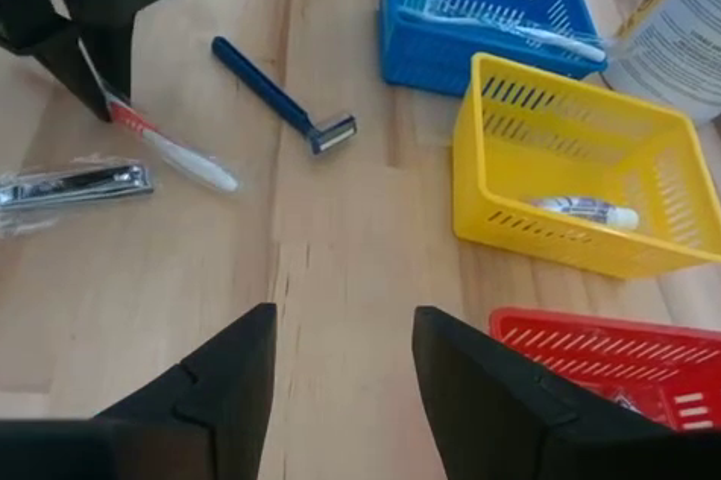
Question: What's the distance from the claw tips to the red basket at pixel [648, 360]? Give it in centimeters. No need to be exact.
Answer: 22 centimeters.

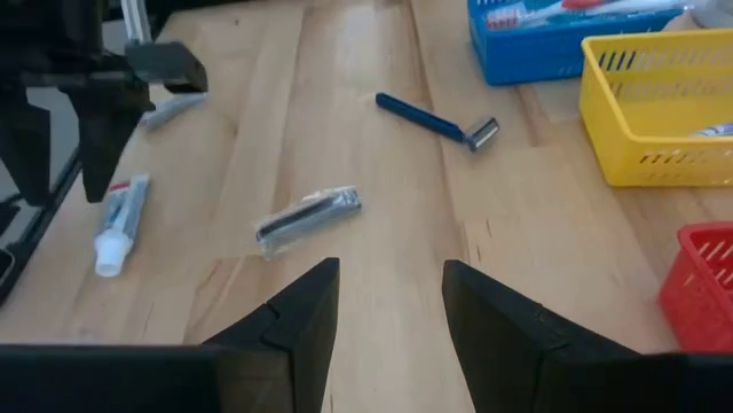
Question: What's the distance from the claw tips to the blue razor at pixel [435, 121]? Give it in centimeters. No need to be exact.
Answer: 23 centimeters.

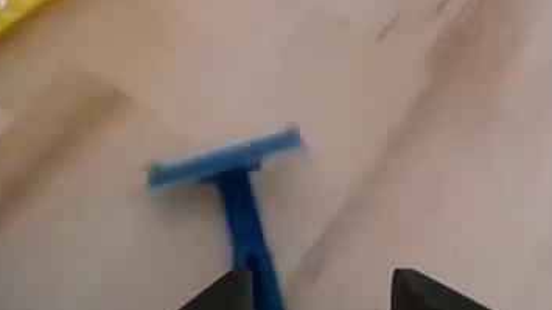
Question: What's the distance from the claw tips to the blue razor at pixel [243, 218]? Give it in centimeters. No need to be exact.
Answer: 4 centimeters.

